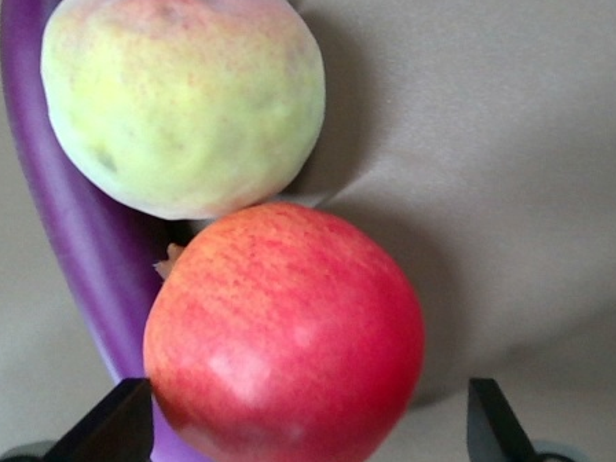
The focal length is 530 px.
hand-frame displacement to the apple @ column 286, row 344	left: 0.005 m, up: 0.028 m, back: 0.034 m
